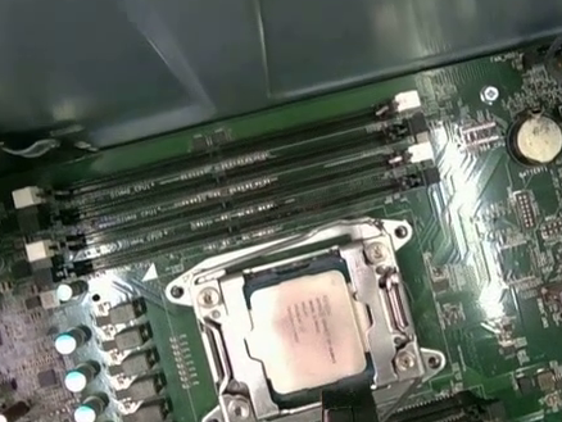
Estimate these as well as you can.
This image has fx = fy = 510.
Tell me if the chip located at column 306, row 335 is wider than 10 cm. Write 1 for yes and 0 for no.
0
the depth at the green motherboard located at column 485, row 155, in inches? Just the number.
8
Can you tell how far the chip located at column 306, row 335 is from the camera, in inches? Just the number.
8
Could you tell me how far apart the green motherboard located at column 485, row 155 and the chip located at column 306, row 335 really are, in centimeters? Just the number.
11
